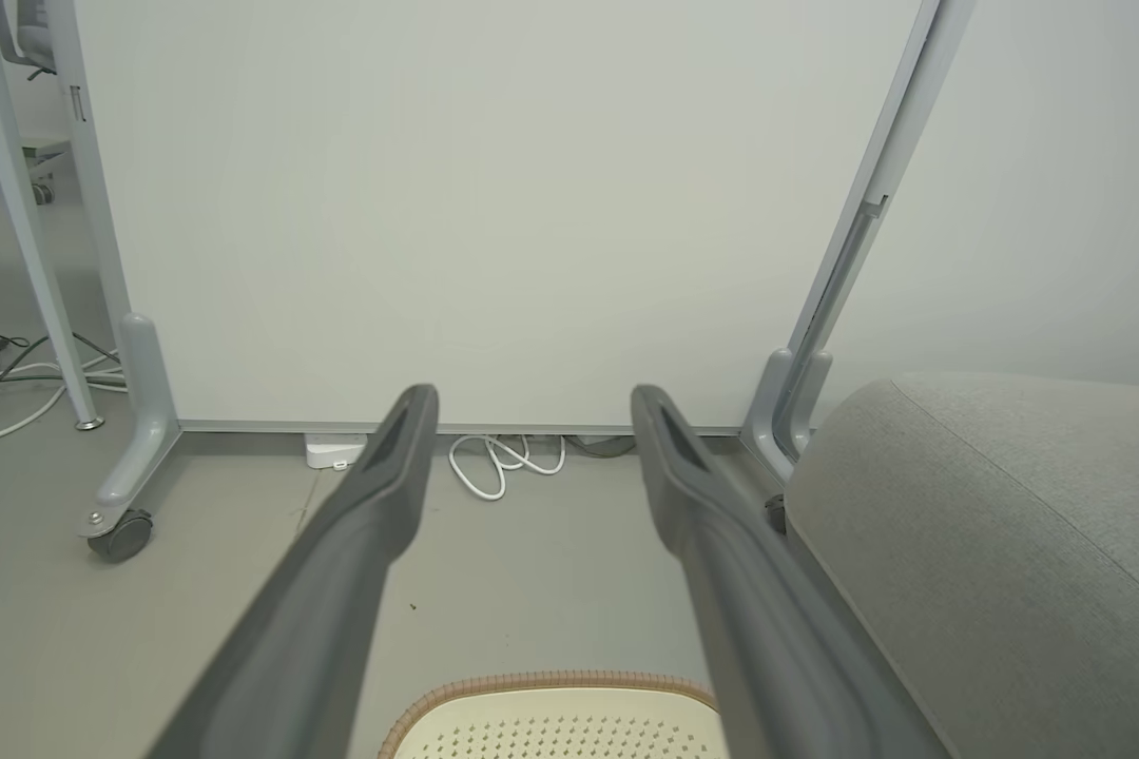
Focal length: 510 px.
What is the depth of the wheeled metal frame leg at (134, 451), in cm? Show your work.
Actual size ≈ 23.4 cm
Edges: (120, 520), (158, 339)
Size in the image = √((158 − 120)² + (520 − 339)²) = 185 px
Distance = focal length × actual size / size in the image = 510 × 23.4 / 185 = 64.5 cm
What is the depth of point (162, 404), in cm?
69.8
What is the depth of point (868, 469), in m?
0.552
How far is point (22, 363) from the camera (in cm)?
89.6
